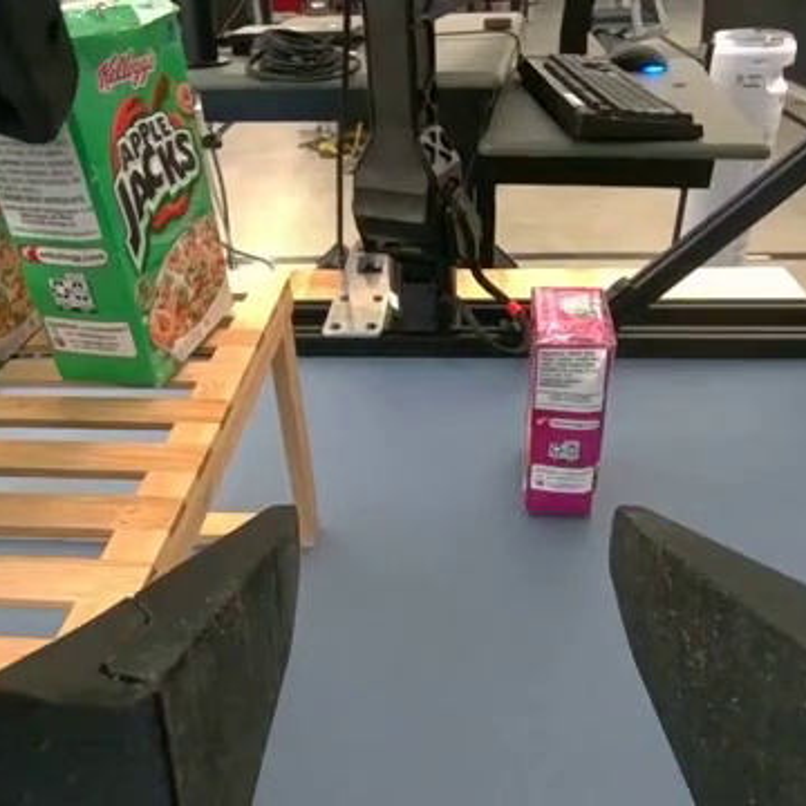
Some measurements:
Would the pink box near 572,345 be narrow enough to fit between fingers spread 10 cm apart? yes
If the robot picked up the green cereal box near 104,191, which horizontal direction would it need to carry it to reach the pink box near 572,345? right
Does the green cereal box near 104,191 need to move down or up in the image so that it reaches the pink box near 572,345? down
Answer farther or closer: relative to the camera, which way must the pink box near 572,345 move to reach the green cereal box near 104,191? closer
